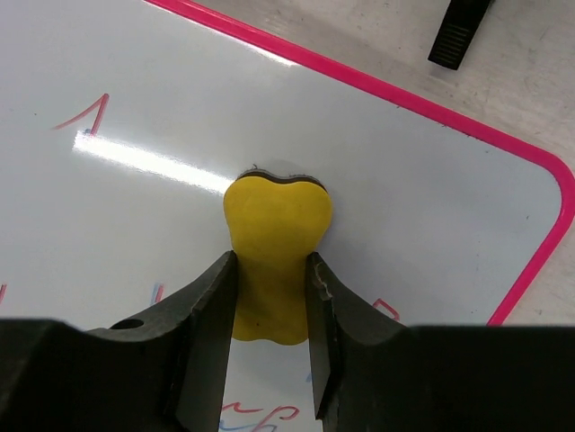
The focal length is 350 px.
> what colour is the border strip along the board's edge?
Bright pink
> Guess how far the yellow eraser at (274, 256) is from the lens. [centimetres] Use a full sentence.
Judging by eye, the yellow eraser at (274, 256) is 13.6 cm from the camera.
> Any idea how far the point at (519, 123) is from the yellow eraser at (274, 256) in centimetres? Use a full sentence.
The real-world distance between the point at (519, 123) and the yellow eraser at (274, 256) is approximately 11.7 cm.
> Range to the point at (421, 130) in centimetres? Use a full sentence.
The point at (421, 130) appears at a camera distance of 15.4 cm.
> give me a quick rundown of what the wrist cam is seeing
Two black gripper fingers are around a yellow, eraser-like object with a dark underside, over a glossy white board with a pink border. There are some red and blue marker strokes on the board, and a black object is partly visible on the grey surface beyond it.
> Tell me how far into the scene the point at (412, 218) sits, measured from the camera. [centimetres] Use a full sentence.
The photo places the point at (412, 218) at a depth of 16.6 cm.
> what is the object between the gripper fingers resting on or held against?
The yellow eraser-like object is against the whiteboard.
